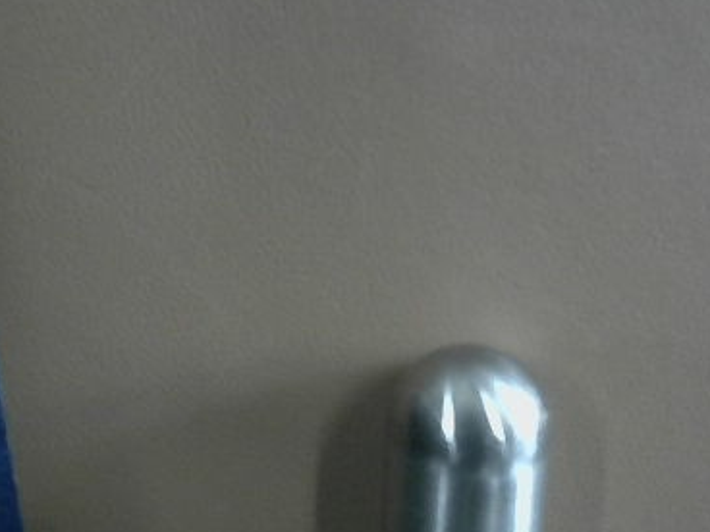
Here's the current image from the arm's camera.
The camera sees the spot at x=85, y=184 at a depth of 138 millimeters.
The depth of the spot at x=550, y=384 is 143 millimeters.
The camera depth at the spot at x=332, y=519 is 152 millimeters.
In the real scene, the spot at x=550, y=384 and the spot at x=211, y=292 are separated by 56 millimeters, point to point.
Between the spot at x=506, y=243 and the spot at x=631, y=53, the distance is 34 millimeters.
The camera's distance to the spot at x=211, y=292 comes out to 142 millimeters.
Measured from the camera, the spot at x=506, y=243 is 136 millimeters away.
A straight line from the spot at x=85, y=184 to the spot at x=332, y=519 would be 67 millimeters long.
